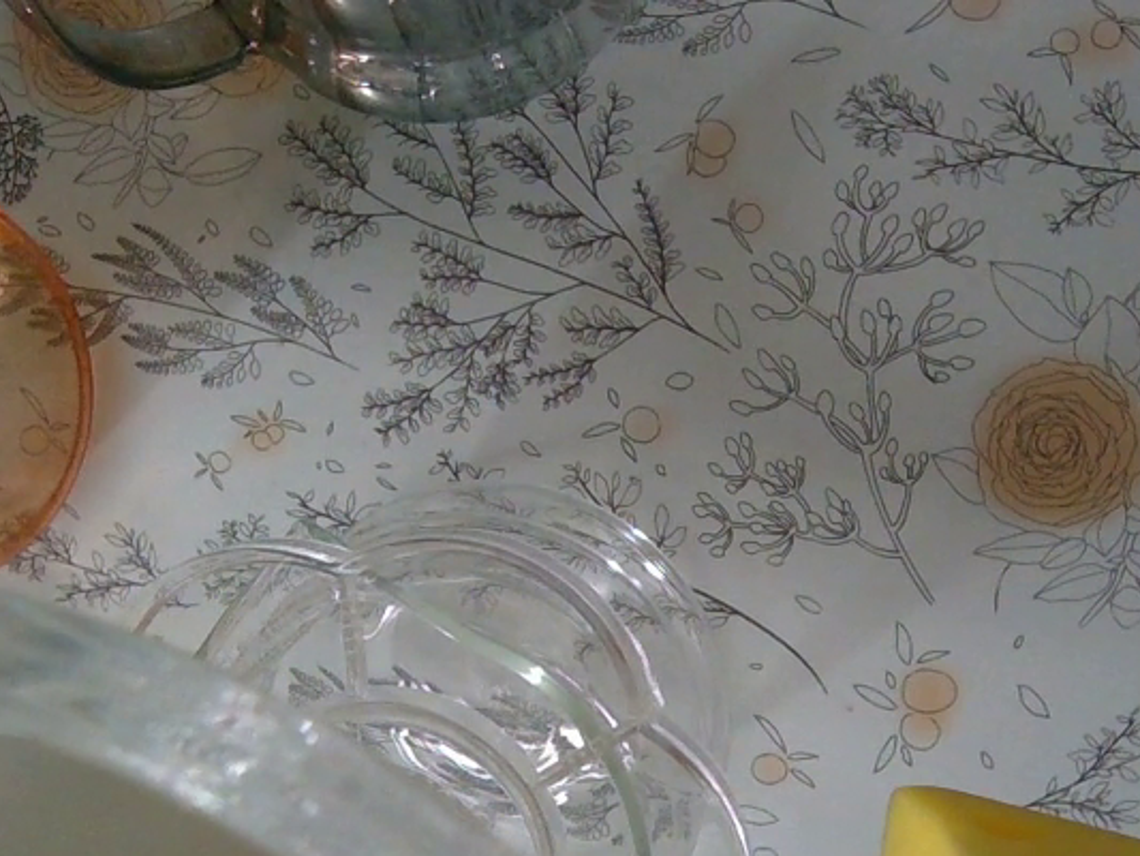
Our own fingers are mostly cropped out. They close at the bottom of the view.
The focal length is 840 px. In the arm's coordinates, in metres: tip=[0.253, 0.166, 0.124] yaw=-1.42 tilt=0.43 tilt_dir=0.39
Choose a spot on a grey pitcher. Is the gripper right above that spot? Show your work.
Grey pitcher: at (392, 58)
Going straight down, the gripper lands at: (651, 647)
Offset right in the image ≈ -0.051 m
Offset up in the image ≈ 0.130 m
Image right, in the arm's axes = (cos(yaw), sin(yaw)) = (cos(-1.42), sin(-1.42)) = (0.150, -0.989)
Image up, in the arm's axes = (-sin(yaw), cos(yaw)) = (0.989, 0.150)
Move = offset right * image right + offset up * image up = -0.051 * (0.150, -0.989) + 0.130 * (0.989, 0.150) = (0.121, 0.070) m
Target = tip + move = (0.253, 0.166) + (0.121, 0.070) = (0.374, 0.236) m
Distance to move = sqrt(0.121^2 + 0.070^2) = 0.140 m
Lined up (within 0.02 m)? 0.140 >= 0.02, so no
